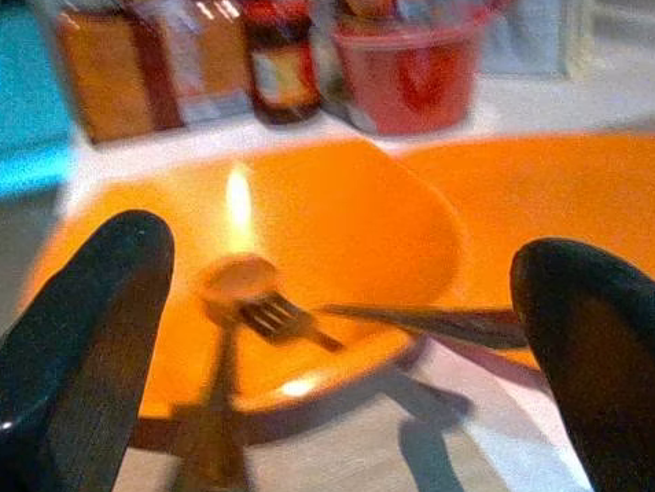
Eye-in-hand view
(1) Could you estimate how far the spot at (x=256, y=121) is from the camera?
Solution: 515 millimeters
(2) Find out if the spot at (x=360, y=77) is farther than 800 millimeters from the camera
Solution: nope
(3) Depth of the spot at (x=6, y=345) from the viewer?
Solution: 63 millimeters
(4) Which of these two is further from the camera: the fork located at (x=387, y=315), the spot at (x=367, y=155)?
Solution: the spot at (x=367, y=155)
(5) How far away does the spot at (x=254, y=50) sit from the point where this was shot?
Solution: 464 millimeters
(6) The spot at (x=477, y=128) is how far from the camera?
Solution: 445 millimeters
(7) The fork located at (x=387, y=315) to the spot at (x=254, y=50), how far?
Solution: 341 millimeters
